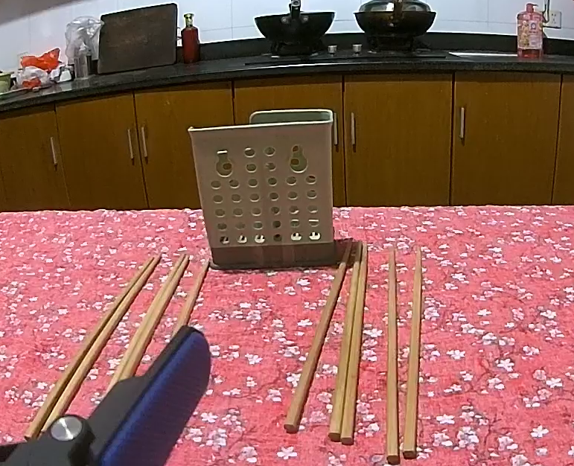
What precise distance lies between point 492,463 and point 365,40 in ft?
6.51

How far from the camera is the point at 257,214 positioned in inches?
17.36

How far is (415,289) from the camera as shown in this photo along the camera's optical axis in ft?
1.26

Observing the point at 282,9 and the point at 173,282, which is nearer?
the point at 173,282

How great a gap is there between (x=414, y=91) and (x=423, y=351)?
1.31 meters

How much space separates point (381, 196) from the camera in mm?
1613

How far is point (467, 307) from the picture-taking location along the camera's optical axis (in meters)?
0.36

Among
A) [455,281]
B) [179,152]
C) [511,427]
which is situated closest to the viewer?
[511,427]

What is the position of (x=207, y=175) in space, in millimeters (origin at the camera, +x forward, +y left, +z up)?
(426, 76, 53)

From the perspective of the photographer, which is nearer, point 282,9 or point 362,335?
point 362,335

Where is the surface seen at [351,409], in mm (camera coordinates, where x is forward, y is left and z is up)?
(267, -35, -110)

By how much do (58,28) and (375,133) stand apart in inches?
70.62

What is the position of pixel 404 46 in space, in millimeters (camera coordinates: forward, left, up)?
(1643, -437, 732)

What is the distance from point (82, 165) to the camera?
1684 millimetres

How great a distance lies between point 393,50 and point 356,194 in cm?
59.3

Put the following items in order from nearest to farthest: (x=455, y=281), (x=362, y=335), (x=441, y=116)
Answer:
(x=362, y=335) → (x=455, y=281) → (x=441, y=116)

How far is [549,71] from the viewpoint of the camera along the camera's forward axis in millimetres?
1354

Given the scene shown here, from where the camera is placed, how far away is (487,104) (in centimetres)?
143.3

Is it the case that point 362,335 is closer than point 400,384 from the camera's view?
No

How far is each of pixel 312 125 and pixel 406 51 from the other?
144.5cm

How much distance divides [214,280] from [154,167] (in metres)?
1.31

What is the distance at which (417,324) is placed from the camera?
0.34m

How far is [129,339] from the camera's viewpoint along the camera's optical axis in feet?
1.19
